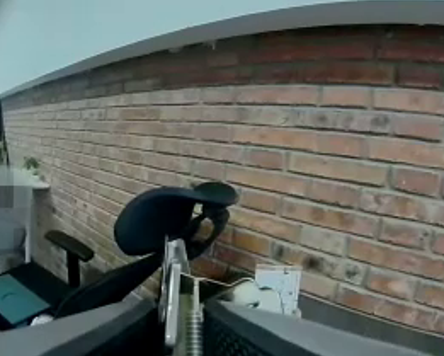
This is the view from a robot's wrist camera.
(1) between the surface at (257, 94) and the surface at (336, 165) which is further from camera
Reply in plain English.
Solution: The surface at (257, 94) is deeper.
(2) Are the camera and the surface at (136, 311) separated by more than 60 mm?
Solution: Yep.
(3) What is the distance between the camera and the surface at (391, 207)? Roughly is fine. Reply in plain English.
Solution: Close to 529 mm.
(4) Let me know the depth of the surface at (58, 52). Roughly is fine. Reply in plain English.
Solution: 1097 mm.
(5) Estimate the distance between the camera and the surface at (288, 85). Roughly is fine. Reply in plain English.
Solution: The depth is 649 mm.
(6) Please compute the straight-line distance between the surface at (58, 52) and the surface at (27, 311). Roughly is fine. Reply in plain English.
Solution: roughly 1216 mm
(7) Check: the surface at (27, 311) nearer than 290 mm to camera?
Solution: Nope.
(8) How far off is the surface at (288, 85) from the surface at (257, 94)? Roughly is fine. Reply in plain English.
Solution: That's roughly 87 mm.
